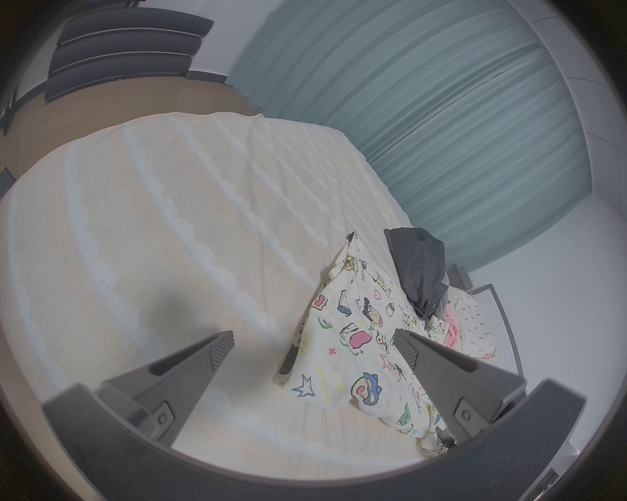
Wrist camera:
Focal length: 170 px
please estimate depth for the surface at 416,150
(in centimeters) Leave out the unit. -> 112.6
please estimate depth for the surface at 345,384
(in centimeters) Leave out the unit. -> 15.0
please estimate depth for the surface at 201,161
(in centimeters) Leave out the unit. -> 17.3
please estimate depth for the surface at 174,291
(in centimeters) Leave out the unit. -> 10.5
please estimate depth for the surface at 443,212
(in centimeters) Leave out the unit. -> 132.9
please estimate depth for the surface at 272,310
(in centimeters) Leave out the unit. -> 15.8
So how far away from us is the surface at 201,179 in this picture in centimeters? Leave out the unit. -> 16.4
